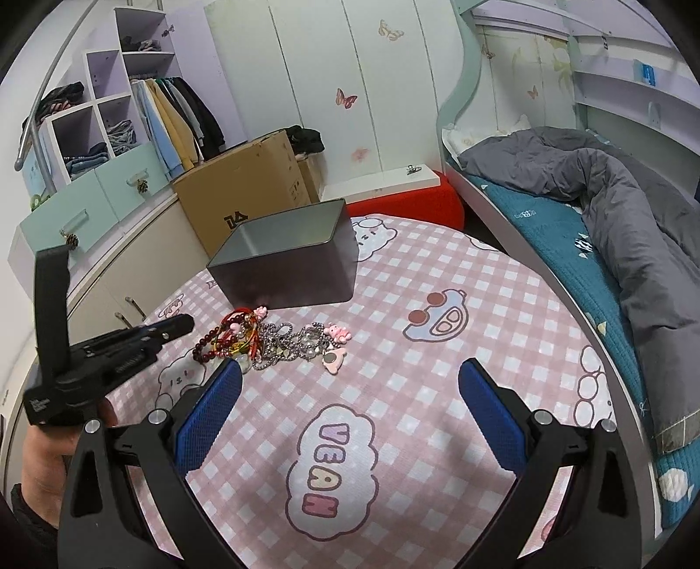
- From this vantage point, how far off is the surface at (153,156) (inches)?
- 33.7 inches
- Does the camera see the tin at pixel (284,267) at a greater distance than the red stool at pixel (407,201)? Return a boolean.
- false
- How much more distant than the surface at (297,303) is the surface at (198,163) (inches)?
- 31.5 inches
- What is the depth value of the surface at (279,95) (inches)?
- 48.4 inches
